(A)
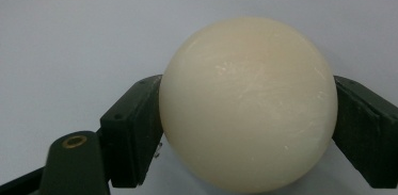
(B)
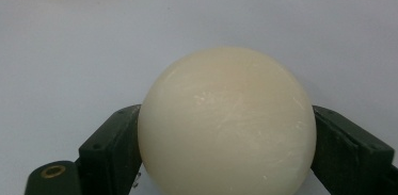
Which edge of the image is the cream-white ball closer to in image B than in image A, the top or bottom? bottom
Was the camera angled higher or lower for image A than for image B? lower
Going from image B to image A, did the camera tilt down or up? down
